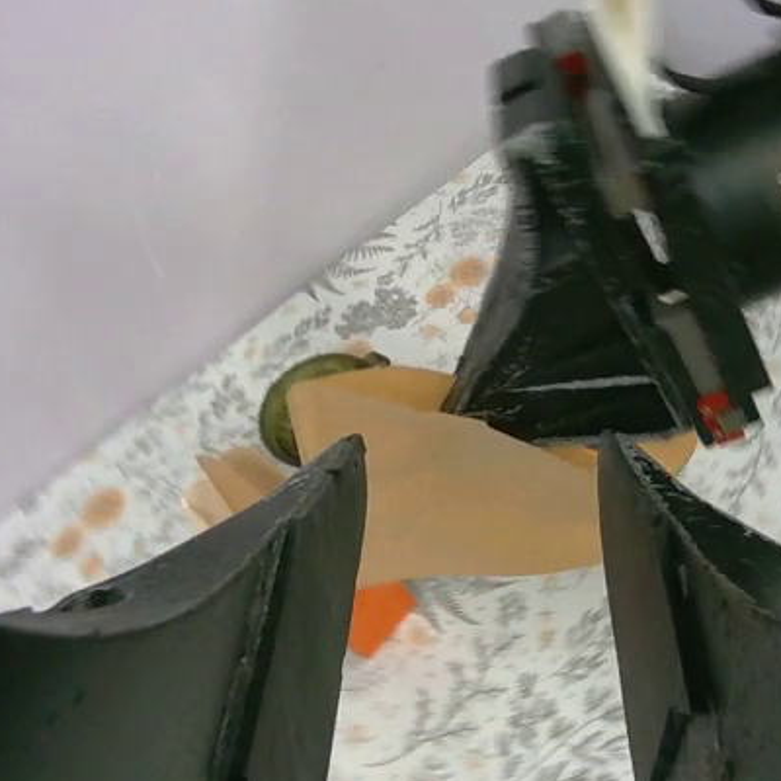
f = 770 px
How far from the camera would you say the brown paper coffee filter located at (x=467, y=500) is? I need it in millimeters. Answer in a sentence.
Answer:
The brown paper coffee filter located at (x=467, y=500) sits 250mm from the camera.
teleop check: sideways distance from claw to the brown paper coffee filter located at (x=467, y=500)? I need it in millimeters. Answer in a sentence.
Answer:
Seen from the wrist camera, the brown paper coffee filter located at (x=467, y=500) is offset from the fingertips by 5mm to the left.
